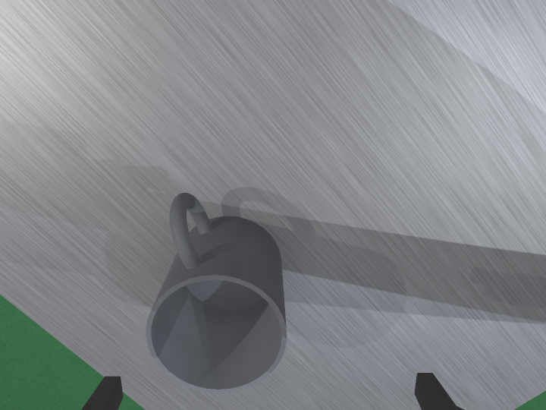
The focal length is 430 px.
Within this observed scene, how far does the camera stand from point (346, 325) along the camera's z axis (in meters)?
0.357

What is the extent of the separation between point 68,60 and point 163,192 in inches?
4.24

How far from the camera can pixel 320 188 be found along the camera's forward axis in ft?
1.037

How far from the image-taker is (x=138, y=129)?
11.80 inches

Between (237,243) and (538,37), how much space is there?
0.793ft

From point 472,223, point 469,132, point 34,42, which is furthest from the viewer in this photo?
point 472,223

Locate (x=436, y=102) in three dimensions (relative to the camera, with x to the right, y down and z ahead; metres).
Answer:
(0.114, -0.071, 0.296)

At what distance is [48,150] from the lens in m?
0.304

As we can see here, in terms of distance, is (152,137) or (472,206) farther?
(472,206)

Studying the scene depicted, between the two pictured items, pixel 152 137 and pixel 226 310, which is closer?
pixel 152 137

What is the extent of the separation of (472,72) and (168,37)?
20.5cm

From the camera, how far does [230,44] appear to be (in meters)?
0.282

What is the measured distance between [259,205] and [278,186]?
2.1 cm

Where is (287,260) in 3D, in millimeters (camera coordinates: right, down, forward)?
(11, 43, 335)

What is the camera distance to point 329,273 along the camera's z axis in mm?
340

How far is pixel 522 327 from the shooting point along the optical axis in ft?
1.180

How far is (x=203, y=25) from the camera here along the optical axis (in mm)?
278
